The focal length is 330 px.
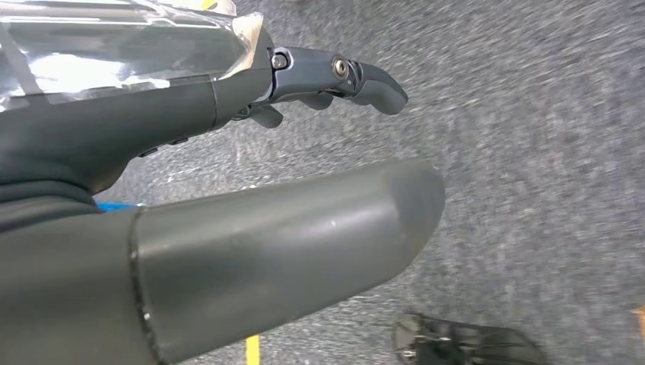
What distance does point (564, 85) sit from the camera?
23.6cm

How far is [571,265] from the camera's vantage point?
224mm

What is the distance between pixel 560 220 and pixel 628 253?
0.04 metres

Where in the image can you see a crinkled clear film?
(115, 46)

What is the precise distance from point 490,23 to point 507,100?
0.222ft

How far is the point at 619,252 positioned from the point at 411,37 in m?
0.23

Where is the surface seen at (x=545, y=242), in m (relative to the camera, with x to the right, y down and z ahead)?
(0.158, 0.045, 0.231)

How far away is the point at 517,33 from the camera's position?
0.25m

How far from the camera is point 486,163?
9.98 inches

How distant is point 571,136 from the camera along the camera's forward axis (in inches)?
9.06

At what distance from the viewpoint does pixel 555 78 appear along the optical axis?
0.24 meters

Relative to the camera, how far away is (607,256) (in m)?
0.21

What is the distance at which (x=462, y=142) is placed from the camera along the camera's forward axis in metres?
0.26

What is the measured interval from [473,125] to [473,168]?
1.38 inches

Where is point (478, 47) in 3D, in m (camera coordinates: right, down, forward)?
(0.126, -0.108, 0.266)
